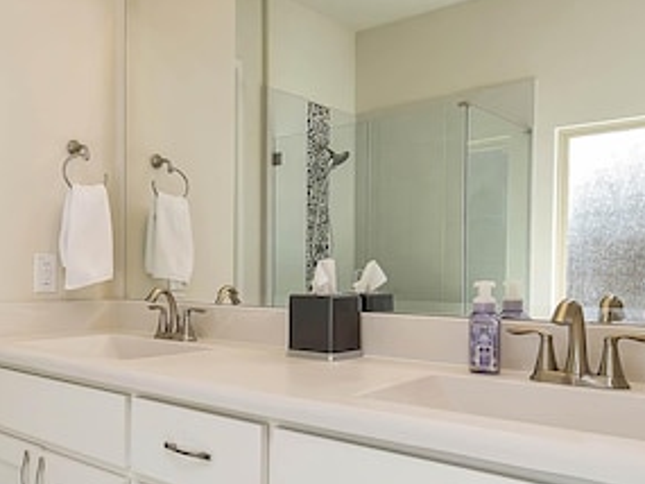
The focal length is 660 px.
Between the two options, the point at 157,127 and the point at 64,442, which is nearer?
the point at 64,442

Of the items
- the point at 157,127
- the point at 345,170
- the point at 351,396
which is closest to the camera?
the point at 351,396

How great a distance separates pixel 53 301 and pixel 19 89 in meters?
0.65

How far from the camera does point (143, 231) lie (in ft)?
7.04

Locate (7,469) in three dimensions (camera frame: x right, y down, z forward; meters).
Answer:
(-0.78, 0.57, 1.50)

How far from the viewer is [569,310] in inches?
52.4

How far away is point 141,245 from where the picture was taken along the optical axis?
2146 mm

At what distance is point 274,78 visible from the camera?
1884 millimetres

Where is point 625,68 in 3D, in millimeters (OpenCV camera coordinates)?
(532, -312, 1390)

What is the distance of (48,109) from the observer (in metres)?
1.95

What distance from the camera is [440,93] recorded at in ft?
5.26

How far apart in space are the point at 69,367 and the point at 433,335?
805 mm

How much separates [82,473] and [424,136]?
1.07 meters

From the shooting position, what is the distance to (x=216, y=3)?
79.5 inches

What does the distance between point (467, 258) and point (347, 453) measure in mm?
668

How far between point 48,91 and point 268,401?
1380 millimetres

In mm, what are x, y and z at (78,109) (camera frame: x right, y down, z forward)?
(-791, -431, 2059)

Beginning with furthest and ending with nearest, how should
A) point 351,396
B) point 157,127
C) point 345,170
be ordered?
point 157,127 → point 345,170 → point 351,396

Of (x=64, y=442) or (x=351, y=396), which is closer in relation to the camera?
(x=351, y=396)

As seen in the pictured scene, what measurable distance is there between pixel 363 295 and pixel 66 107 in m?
1.12

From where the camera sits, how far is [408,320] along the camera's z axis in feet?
5.21

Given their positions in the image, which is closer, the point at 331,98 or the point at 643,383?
the point at 643,383

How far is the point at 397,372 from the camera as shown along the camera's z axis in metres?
1.40
